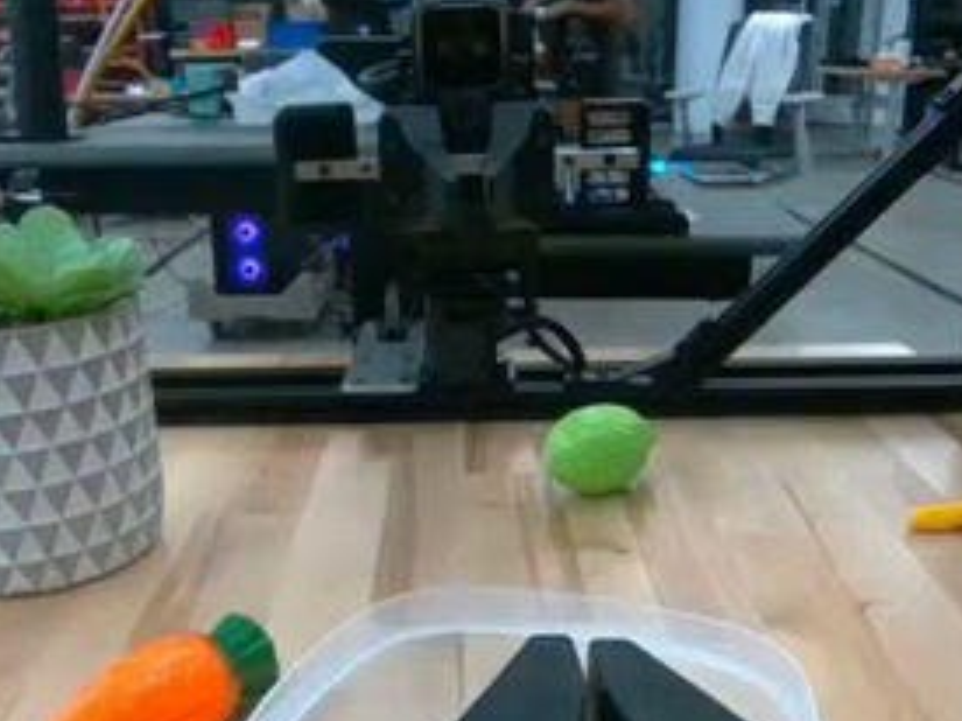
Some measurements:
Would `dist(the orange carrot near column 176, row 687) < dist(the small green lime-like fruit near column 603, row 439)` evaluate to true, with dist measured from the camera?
yes

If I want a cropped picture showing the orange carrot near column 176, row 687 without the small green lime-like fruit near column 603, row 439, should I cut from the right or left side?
right

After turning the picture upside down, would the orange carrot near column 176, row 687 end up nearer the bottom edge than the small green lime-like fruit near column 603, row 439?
no

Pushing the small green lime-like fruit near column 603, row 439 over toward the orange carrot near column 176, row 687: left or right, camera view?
left

